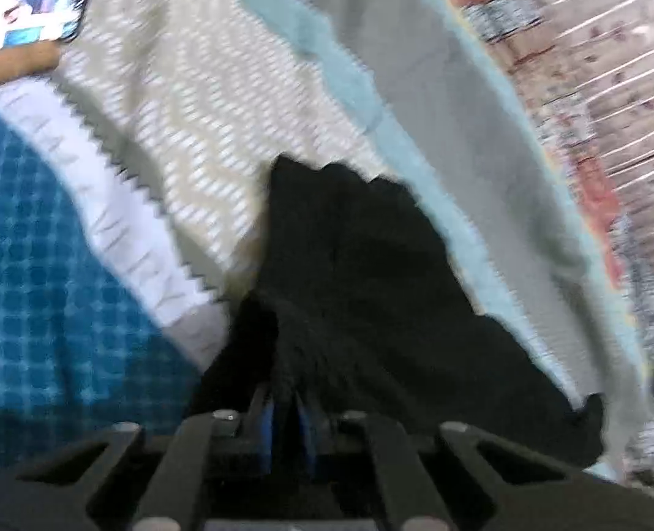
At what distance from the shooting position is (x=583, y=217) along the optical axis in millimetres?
769

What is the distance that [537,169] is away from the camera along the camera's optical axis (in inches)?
27.34

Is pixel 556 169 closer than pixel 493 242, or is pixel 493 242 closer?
pixel 493 242

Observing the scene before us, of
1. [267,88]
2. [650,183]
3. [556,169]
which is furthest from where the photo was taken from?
[650,183]

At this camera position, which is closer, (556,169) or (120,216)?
(120,216)

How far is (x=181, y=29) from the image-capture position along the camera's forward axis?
33.3 centimetres

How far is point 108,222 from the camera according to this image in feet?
0.718

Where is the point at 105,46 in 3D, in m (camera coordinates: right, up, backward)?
(-0.153, 0.158, -0.268)

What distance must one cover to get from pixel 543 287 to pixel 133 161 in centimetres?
68.4

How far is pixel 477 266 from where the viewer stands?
56.9 centimetres

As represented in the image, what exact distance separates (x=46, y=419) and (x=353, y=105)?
42.6 cm

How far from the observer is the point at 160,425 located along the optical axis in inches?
7.64

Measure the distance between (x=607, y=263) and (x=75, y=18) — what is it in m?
0.976

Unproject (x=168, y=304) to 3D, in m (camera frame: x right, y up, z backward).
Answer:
(-0.081, -0.020, -0.222)

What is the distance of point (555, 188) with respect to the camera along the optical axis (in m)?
0.714

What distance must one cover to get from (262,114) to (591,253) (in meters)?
0.693

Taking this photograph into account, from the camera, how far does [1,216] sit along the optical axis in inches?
6.88

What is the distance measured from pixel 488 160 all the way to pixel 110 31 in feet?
1.874

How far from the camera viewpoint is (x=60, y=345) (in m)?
0.172

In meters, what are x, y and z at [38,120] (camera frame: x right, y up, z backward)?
(-0.157, 0.083, -0.207)

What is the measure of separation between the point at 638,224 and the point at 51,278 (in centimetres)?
179.1

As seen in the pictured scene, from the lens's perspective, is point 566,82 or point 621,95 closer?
point 566,82

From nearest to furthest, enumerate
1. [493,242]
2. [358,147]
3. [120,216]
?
[120,216] < [358,147] < [493,242]
